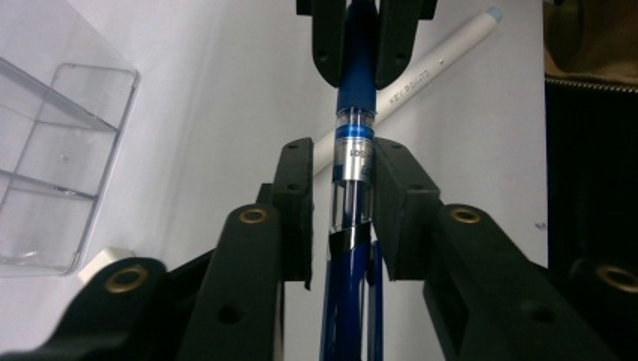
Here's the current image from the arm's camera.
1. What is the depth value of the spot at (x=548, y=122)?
19.5 cm.
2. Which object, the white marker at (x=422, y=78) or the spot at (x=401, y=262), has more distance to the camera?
The white marker at (x=422, y=78) is further away.
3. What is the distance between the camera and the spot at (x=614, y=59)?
Roughly 20.0 cm from the viewpoint.
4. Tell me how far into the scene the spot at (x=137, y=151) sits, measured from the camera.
Maybe 19.2 cm.
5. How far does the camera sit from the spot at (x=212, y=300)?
Estimated at 4.8 cm.
